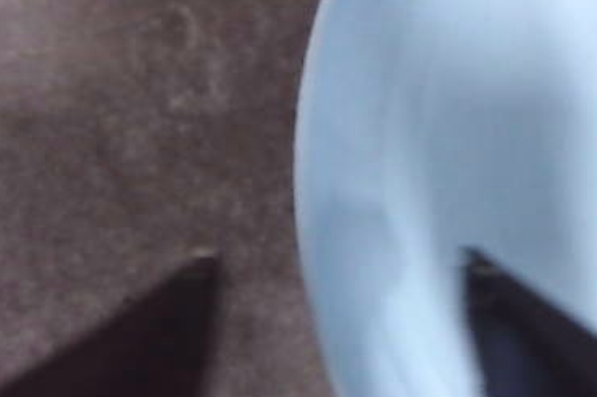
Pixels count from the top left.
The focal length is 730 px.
Operator: Current distance from fingertips to the plate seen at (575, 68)? Use a full sentence.
Robot: Measured at the fingertips, my distance to the plate is 2.9 inches.
